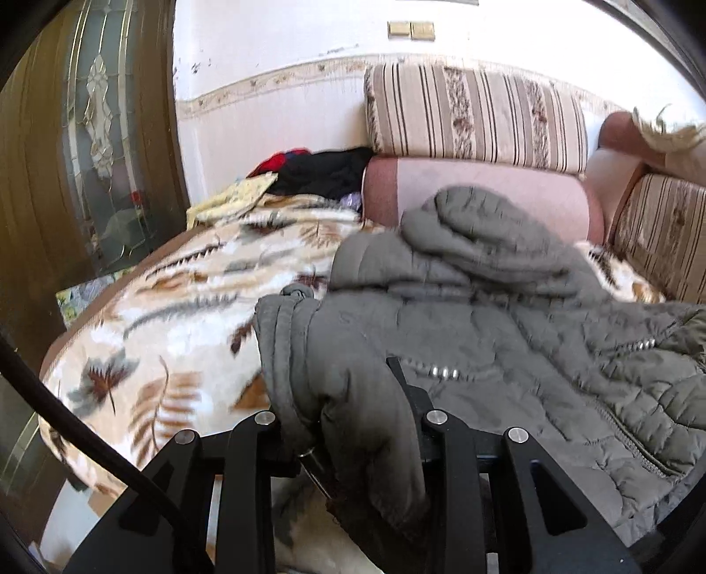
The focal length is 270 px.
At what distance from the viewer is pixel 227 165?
3.384 ft

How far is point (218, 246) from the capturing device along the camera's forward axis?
633 millimetres

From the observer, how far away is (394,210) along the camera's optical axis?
725 mm

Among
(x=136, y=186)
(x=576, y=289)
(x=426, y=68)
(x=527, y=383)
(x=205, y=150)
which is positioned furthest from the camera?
(x=205, y=150)

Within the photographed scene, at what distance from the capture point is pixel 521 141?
2.014 feet

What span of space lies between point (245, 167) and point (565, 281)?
118.9 cm

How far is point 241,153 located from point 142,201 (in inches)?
18.94

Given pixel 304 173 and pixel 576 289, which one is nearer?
pixel 576 289

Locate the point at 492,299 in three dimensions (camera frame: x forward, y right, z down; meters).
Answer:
(0.350, 0.200, 0.005)

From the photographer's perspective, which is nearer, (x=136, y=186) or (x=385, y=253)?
(x=385, y=253)

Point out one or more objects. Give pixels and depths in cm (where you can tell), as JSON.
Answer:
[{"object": "wooden glass door", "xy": [88, 133]}, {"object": "large grey quilted hooded jacket", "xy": [508, 318], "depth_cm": 31.9}, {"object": "leaf-patterned blanket", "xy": [177, 318], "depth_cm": 37.7}]

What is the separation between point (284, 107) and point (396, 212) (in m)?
0.661

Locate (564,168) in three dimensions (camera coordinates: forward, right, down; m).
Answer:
(0.615, 0.702, -0.421)

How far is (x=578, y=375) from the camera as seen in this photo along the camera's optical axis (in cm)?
21.4

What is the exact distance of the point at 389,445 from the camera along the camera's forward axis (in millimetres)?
64

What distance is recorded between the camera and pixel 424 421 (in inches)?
2.97

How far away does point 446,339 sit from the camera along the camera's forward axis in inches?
11.30

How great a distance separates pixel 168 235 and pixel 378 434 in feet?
4.270
